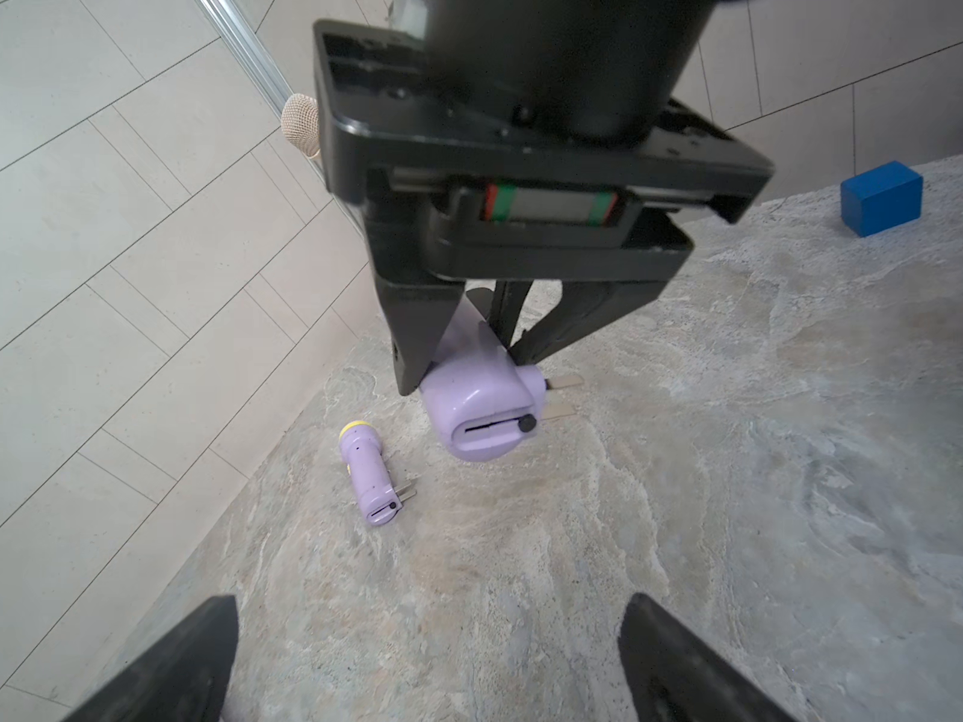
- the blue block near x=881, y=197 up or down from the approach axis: up
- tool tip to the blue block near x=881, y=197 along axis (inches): 9.0
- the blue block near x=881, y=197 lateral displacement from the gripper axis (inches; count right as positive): 11.8
